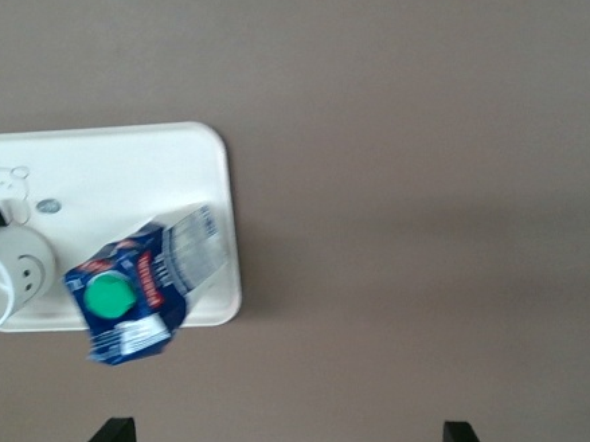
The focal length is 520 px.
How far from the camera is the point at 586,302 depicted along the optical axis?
0.541 m

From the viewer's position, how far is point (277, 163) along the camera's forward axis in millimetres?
546

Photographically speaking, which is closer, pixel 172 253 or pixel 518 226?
pixel 172 253

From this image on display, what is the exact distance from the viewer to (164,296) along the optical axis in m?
0.409

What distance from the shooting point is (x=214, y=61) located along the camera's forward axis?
1.740 feet

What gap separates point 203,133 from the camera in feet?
1.786

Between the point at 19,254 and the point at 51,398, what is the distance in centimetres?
21.1

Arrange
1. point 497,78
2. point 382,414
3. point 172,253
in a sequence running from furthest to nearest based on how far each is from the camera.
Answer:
1. point 382,414
2. point 497,78
3. point 172,253

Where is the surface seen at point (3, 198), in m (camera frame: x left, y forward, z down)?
(0.318, 0.589, -0.024)

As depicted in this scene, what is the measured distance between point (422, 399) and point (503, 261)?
188mm

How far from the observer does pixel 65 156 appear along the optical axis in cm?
56.9

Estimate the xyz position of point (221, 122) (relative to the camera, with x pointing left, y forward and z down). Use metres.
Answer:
(0.075, 0.544, -0.100)

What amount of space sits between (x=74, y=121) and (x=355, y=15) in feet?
1.009

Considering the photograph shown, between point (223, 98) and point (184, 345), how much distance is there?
0.283m

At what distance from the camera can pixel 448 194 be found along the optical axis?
0.532 meters

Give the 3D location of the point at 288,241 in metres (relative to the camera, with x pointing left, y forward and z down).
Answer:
(0.006, 0.564, 0.022)

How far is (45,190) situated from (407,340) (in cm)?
43.1

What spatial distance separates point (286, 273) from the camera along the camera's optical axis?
0.572m

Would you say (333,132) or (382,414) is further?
(382,414)

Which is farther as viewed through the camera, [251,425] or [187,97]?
[251,425]

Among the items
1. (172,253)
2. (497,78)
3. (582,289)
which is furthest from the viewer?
(582,289)

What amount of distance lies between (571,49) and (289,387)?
467 mm

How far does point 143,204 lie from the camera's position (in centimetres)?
57.1
